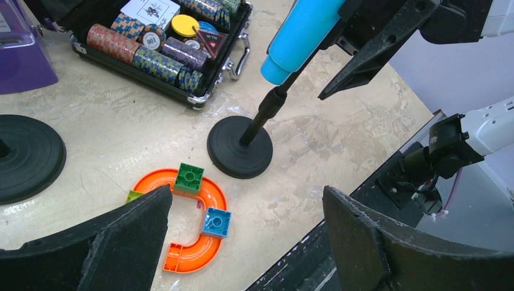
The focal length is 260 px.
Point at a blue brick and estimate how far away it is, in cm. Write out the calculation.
Pixel: (216, 221)
Edges: (204, 220), (228, 225)
Size in the image = sqrt((228 - 204)^2 + (225 - 220)^2) = 25 px
True size ≈ 3.2 cm
Depth = focal length * true size / size in the image = 260 * 3.2 / 25 = 33.3 cm
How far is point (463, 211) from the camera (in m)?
0.568
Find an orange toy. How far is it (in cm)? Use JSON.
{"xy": [188, 257], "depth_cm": 31.7}
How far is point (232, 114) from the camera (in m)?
0.455
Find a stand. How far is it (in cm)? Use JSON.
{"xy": [33, 150], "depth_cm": 30.2}
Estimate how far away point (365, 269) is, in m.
0.090
